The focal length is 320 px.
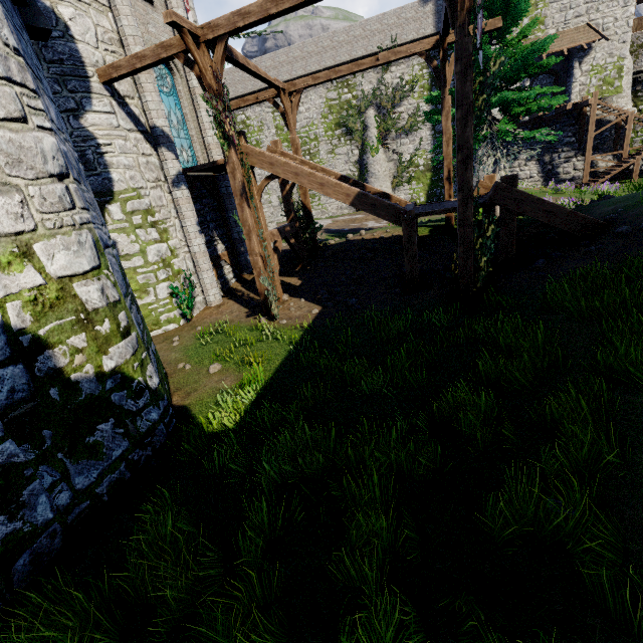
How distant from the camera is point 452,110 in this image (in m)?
12.8

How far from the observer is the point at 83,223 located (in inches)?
184

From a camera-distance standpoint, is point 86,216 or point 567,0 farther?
point 567,0

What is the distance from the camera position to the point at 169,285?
10.9m

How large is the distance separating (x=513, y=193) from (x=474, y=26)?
3935 millimetres

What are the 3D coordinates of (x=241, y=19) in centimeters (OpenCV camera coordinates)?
(-191, -721, 768)

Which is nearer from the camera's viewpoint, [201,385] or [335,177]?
[201,385]

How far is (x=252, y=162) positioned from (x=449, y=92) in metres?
9.71

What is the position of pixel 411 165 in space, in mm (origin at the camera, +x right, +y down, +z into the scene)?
(9029, -15687, 32281)

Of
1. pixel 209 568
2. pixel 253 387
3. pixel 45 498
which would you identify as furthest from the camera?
pixel 253 387

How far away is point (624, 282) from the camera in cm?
596

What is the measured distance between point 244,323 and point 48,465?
7.09 meters

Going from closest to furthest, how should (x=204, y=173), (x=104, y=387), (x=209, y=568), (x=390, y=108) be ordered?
(x=209, y=568), (x=104, y=387), (x=204, y=173), (x=390, y=108)

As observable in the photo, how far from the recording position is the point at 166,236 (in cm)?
1130

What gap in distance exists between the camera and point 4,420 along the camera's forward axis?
3.60 m

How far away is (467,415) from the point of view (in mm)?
4906

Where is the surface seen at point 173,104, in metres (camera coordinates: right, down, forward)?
(-5.62, -8.21, 12.19)

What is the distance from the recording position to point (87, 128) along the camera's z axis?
9.16 meters

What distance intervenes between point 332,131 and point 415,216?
2858cm

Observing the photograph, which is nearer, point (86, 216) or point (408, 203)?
point (86, 216)

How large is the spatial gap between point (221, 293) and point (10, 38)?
10.0 metres

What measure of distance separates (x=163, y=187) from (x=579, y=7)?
32131 millimetres

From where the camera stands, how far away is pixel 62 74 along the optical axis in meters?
8.66
